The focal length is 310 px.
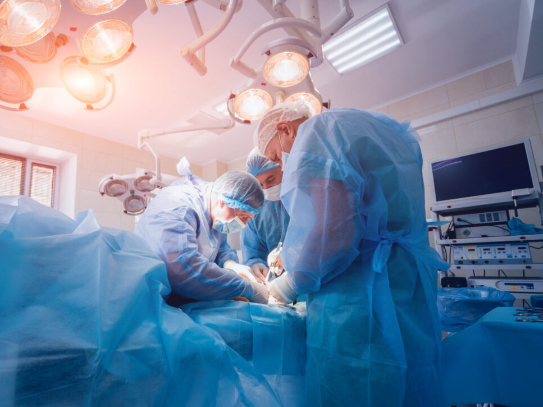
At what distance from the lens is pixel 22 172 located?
3706mm

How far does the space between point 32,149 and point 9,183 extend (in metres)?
0.53

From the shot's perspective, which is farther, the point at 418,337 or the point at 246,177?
the point at 246,177

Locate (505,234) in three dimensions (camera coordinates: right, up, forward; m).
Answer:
(1.74, -0.24, 2.42)

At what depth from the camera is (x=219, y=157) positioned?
5.22m

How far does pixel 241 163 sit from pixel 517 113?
3.55 meters

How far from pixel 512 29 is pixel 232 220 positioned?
310 cm

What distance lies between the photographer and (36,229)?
0.61m

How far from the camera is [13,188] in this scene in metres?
3.60

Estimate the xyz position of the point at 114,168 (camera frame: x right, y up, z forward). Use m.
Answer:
(-2.19, 0.49, 4.17)

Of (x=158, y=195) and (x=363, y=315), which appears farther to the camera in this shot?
(x=158, y=195)

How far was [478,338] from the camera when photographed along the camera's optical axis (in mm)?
901

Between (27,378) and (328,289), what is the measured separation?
0.69 metres

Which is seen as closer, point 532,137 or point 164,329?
point 164,329

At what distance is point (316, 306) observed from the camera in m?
0.89

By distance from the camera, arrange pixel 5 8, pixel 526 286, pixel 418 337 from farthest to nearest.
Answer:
pixel 526 286 → pixel 5 8 → pixel 418 337

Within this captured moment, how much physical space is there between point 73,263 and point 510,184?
295 centimetres

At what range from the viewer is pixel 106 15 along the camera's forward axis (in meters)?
1.25

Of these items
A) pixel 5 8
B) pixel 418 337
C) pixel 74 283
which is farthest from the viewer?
pixel 5 8

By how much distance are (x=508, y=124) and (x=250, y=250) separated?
9.31 ft

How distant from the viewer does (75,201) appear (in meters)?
3.68

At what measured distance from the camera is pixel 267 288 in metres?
1.41

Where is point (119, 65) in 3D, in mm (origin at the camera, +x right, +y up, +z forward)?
(-1414, 1284, 2782)
